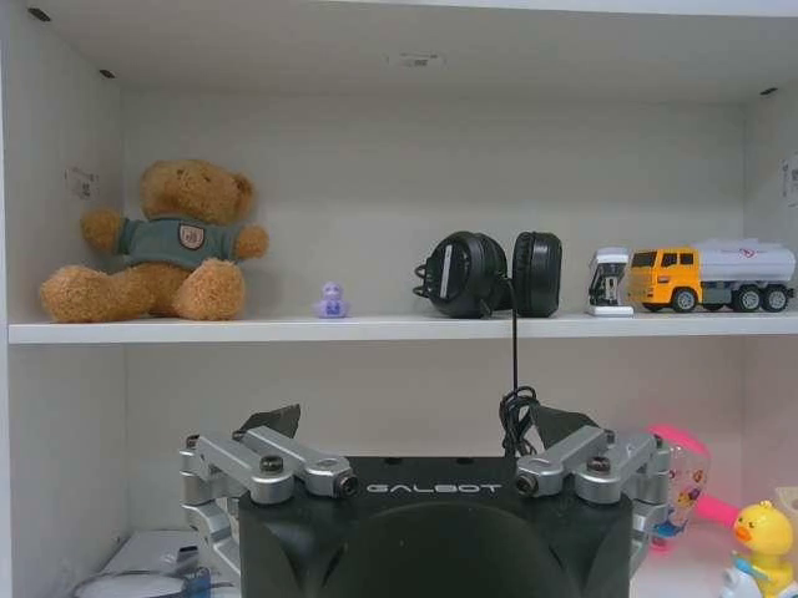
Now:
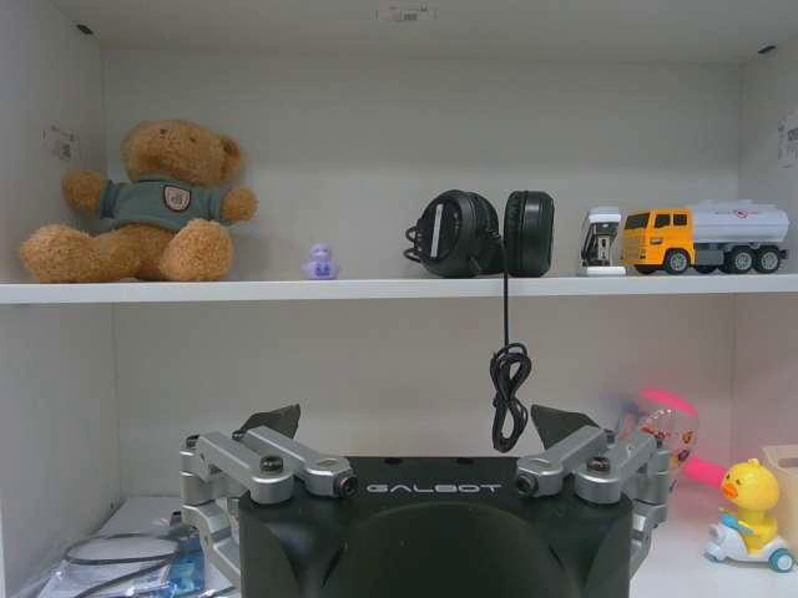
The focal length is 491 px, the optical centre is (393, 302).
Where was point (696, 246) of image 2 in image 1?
[703, 284]
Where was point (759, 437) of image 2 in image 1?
[771, 479]
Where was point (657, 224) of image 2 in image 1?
[664, 263]
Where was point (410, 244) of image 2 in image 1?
[420, 282]
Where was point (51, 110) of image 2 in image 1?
[73, 152]
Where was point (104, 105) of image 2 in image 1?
[122, 144]
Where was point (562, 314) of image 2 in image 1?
[570, 349]
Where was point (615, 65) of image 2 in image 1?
[620, 105]
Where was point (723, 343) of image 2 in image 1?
[732, 378]
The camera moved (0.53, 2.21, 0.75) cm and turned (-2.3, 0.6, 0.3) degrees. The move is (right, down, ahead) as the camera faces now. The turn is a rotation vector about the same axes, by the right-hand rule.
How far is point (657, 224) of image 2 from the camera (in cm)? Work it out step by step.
In image 1: (664, 263)
Lens distortion: small
Without the rotation = (664, 263) rotated by (2.3, -0.6, -0.3) degrees = (658, 242)
Shift in y = 242 - 224 = 18 px
Pixels from centre = 242 - 302 = -60 px
Depth = (focal length * move down - pixels from centre * move ahead) / shift = (491 * 2.21 - (-60) * 0.75) / 18 = (1085.11 - (-45)) / 18 = 1130.11 / 18 = 62.8 cm
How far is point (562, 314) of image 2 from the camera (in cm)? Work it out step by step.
In image 1: (570, 349)
Lens distortion: small
Without the rotation = (570, 349) rotated by (2.3, -0.6, -0.3) degrees = (564, 328)
Shift in y = 328 - 314 = 14 px
Pixels from centre = 328 - 302 = 26 px
Depth = (focal length * move down - pixels from centre * move ahead) / shift = (491 * 2.21 - 26 * 0.75) / 14 = (1085.11 - 19.5) / 14 = 1065.61 / 14 = 76.1 cm
